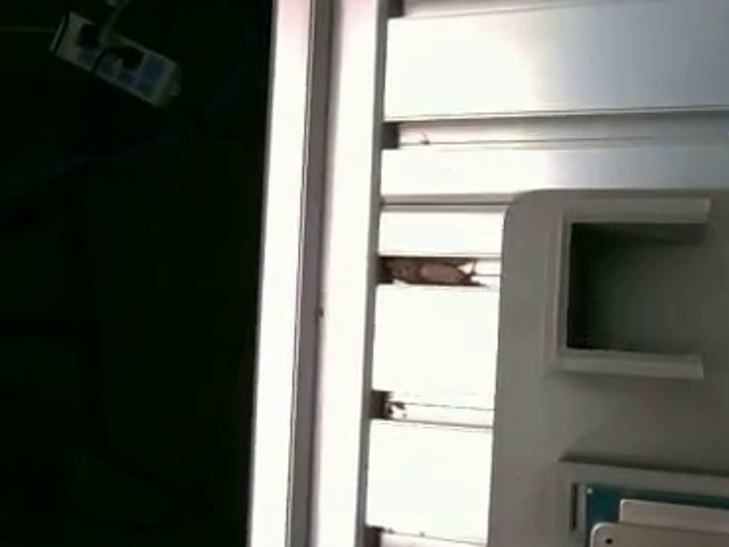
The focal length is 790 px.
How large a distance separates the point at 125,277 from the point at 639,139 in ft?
3.405

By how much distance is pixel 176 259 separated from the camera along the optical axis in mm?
1122

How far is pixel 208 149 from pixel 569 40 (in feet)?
3.181

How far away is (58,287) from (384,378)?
107.9 cm

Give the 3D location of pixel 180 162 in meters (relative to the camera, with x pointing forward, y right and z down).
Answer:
(1.134, -0.267, -0.160)

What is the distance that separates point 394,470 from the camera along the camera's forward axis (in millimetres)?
199

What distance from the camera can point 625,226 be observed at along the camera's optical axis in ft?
0.582

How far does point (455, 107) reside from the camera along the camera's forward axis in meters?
0.207

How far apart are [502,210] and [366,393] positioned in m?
0.059

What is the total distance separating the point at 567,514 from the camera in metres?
0.180

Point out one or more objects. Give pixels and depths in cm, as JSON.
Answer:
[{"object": "table", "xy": [656, 38], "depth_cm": 19.6}]

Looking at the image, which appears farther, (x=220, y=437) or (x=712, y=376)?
(x=220, y=437)

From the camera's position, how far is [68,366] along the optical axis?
115.8 centimetres

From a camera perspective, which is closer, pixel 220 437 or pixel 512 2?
pixel 512 2

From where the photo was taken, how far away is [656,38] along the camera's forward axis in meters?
0.196

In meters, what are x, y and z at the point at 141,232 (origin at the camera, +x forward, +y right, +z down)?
(1.142, -0.328, -0.060)

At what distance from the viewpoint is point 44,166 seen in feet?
3.937
